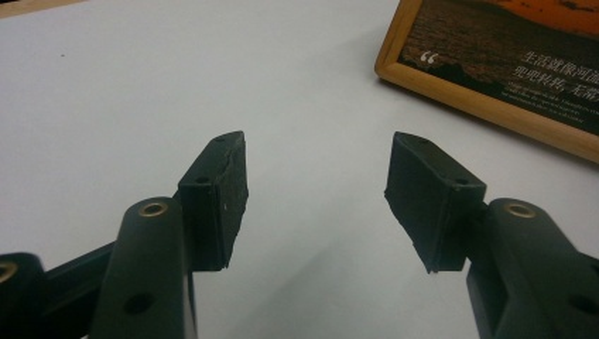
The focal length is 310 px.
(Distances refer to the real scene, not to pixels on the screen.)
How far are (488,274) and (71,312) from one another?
0.089m

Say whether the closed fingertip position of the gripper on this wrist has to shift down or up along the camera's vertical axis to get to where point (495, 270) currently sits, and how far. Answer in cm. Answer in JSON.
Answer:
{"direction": "down", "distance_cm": 2.6}

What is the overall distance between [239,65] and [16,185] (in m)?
0.165

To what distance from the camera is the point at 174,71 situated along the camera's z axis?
24.1cm

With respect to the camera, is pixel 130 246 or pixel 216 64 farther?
pixel 216 64

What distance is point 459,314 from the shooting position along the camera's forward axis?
130 mm

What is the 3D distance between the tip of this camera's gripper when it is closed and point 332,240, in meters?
0.058

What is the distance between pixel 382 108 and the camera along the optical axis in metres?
0.225

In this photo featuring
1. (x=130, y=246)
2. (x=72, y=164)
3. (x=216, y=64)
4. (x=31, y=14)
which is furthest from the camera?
(x=31, y=14)

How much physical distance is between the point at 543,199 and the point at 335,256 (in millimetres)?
130

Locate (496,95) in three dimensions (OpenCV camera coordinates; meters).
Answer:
(0.134, -0.051, 0.208)

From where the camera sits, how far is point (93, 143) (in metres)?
0.183

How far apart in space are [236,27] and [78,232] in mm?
232

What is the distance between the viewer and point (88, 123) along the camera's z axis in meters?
0.194

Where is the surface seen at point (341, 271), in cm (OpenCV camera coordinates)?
(1.9, 4.6, 13.9)

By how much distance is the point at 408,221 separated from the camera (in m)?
0.097

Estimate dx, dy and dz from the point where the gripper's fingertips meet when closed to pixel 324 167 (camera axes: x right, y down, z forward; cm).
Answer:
(1.0, 0.3, 7.4)

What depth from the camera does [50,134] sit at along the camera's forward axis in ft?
0.607

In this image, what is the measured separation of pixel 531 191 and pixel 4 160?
302 mm

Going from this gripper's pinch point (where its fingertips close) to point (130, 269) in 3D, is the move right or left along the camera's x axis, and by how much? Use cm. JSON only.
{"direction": "left", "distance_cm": 3.6}

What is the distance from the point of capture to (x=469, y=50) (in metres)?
0.206

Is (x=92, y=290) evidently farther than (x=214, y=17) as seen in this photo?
No

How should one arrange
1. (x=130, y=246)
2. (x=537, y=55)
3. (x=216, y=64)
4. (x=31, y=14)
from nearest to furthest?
(x=130, y=246) < (x=537, y=55) < (x=216, y=64) < (x=31, y=14)

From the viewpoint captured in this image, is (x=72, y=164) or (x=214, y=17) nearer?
(x=72, y=164)

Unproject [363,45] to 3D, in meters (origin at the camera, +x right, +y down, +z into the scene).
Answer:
(0.060, -0.117, 0.288)

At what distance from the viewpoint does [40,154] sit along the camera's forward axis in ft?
0.571

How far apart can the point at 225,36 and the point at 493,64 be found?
0.726ft
